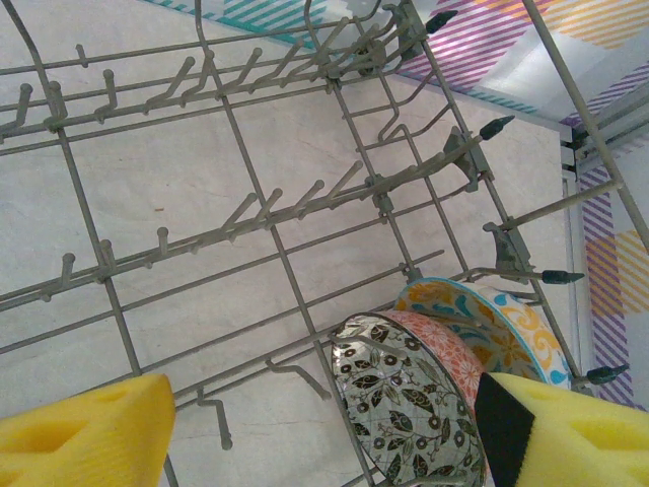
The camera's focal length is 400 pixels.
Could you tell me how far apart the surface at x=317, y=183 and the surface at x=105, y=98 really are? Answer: ~17.5 cm
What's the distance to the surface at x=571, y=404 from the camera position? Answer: ~7.3 cm
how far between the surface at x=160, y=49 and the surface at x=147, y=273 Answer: ~18.6 cm
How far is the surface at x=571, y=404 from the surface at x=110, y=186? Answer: ~30.2 cm
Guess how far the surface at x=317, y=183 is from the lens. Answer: ~31.2 cm
